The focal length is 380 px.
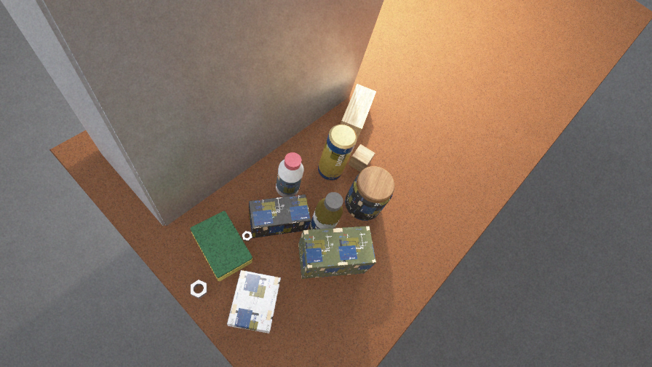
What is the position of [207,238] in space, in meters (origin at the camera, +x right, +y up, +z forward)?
(-0.208, -0.097, 0.669)

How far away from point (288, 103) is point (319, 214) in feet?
0.699

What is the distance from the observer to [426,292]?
729 mm

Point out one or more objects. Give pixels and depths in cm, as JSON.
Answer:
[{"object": "bottle", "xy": [327, 212], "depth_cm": 64.4}, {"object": "box", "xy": [335, 252], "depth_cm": 65.2}, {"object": "jar", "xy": [370, 193], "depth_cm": 68.9}]

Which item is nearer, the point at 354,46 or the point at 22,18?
the point at 22,18

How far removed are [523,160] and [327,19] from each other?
0.614m

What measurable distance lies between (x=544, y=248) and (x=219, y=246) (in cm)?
154.6

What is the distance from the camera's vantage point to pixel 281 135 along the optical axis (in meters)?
0.786

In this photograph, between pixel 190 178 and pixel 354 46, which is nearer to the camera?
pixel 190 178

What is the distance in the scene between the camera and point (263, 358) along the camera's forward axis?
0.628 metres

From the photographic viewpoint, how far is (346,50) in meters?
0.718

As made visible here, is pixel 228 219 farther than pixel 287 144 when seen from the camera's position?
No

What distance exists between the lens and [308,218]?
0.694m

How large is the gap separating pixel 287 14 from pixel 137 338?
1186mm

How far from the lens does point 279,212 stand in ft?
2.263

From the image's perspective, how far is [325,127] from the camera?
860mm

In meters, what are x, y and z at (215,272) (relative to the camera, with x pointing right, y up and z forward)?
(-0.188, -0.151, 0.645)

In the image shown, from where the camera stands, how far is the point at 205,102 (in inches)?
20.19
